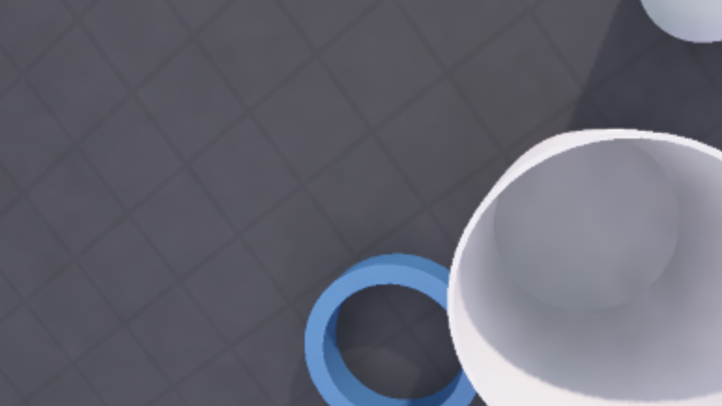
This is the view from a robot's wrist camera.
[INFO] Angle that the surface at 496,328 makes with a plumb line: 2 degrees
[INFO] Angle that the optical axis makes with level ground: 73 degrees
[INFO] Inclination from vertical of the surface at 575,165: 90 degrees
